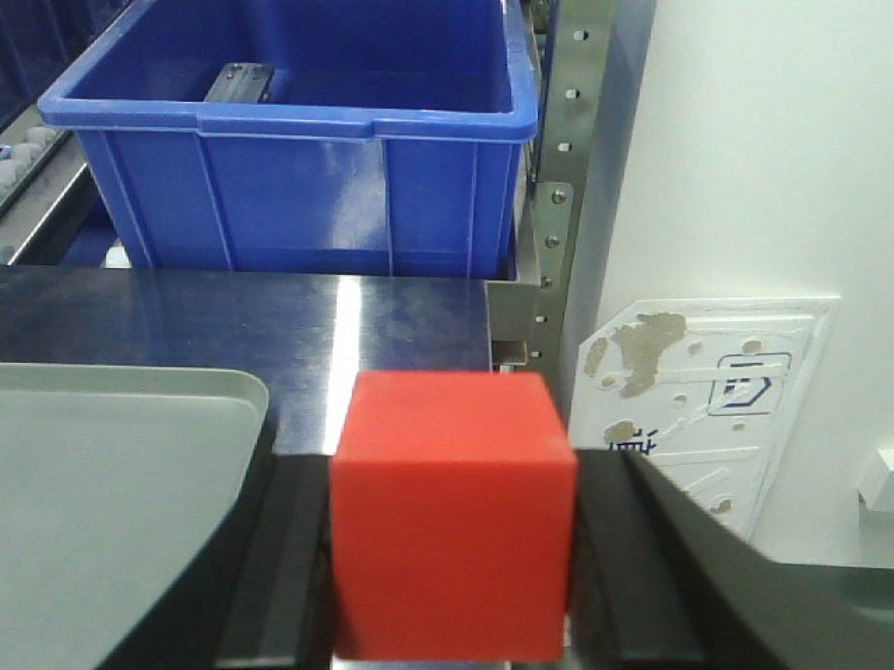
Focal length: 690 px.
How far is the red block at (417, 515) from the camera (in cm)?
8.6
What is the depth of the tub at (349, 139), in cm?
49.0
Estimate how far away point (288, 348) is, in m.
0.48
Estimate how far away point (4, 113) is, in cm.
76.4
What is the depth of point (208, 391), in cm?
42.5
